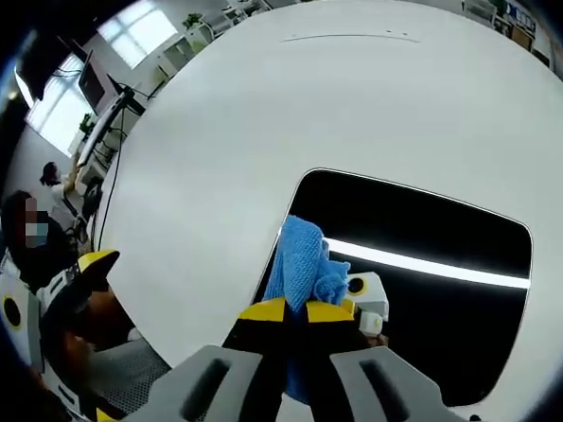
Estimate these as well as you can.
**Is the blue cloth located at [302, 264] at less than 0.04 m from the camera? (Y/N)**
N

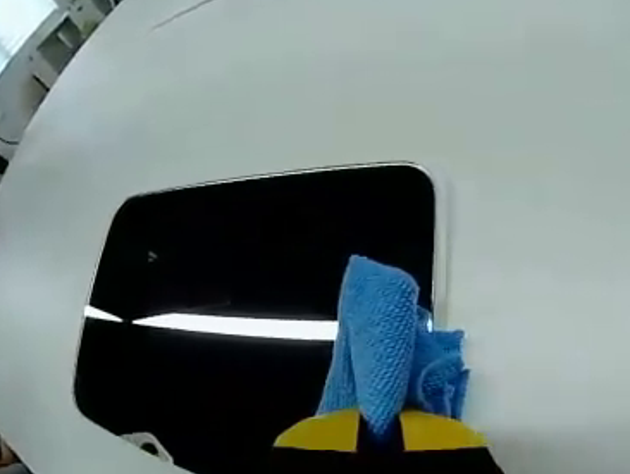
**Is the spot at pixel [185, 106] at less than 0.7 m from the camera? (Y/N)**
Y

